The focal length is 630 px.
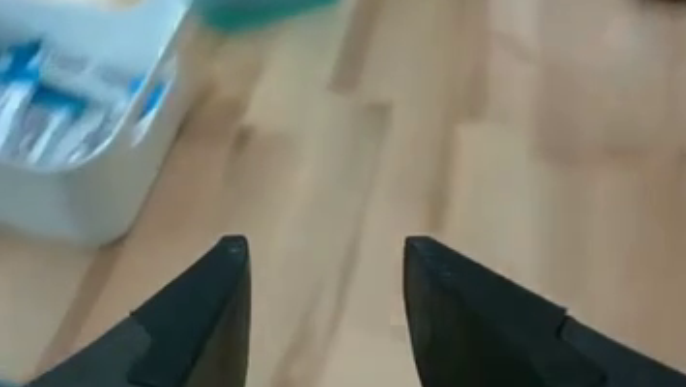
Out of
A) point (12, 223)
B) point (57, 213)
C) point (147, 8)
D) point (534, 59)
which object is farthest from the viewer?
point (534, 59)

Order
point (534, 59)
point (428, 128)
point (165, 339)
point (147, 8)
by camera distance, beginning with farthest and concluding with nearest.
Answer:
point (534, 59), point (428, 128), point (147, 8), point (165, 339)

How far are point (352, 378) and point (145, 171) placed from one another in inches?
5.84

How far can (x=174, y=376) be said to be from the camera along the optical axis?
60mm

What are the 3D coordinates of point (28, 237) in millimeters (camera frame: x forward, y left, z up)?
(323, 170, -24)

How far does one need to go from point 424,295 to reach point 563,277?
0.874 feet

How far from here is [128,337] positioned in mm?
67

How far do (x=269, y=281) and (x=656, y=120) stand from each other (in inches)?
10.56

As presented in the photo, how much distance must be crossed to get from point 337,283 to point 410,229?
54 mm

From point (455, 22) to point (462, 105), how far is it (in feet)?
0.275

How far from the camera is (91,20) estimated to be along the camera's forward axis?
1.178 feet

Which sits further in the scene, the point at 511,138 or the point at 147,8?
the point at 511,138

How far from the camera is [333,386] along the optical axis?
296 millimetres

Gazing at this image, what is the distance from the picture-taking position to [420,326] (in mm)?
99

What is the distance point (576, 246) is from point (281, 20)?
0.806 feet

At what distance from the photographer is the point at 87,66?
377 millimetres

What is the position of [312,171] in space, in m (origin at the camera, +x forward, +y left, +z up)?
(0.368, 0.019, 0.013)

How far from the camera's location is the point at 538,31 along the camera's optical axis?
45.9 centimetres

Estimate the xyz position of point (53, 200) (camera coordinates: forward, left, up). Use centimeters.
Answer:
(28.0, 13.6, -0.3)

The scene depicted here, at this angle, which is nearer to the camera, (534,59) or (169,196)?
(169,196)

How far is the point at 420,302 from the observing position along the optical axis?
0.323ft

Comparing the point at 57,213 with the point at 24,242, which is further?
the point at 24,242

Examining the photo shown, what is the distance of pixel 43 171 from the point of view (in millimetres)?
257
